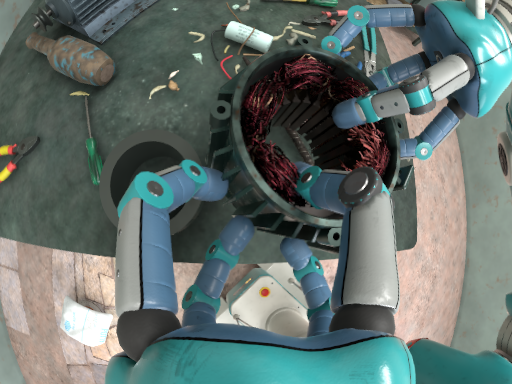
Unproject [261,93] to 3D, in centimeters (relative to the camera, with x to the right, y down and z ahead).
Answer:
(0.2, -4.4, 9.6)

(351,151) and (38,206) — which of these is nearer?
(351,151)

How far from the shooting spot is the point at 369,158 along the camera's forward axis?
0.11 m

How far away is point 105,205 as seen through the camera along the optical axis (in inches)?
7.81

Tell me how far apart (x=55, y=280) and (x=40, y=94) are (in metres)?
1.19

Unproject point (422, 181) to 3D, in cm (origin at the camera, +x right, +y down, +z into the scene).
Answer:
(129.5, -8.2, 145.3)

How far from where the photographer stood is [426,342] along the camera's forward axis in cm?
27.1

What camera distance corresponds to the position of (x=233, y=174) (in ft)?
0.33

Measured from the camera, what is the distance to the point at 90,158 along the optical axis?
0.24 m

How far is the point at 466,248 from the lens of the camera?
1533 millimetres

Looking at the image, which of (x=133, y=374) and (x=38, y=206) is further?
(x=38, y=206)

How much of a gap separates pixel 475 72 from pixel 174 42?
38.0 centimetres

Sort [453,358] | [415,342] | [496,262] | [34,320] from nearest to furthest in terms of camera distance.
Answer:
[453,358] → [415,342] → [34,320] → [496,262]

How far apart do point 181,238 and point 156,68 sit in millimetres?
250

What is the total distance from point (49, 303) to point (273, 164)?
156.9cm

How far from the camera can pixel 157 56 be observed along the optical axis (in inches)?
11.36

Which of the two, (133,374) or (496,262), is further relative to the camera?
(496,262)

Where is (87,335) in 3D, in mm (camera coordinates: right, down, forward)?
(-837, 712, 758)

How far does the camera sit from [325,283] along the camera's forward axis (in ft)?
0.38

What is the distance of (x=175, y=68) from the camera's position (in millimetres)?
292

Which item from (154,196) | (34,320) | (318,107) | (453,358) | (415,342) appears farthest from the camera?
(34,320)

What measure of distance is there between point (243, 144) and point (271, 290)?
2.972 feet

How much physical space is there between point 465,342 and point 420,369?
7.914 ft
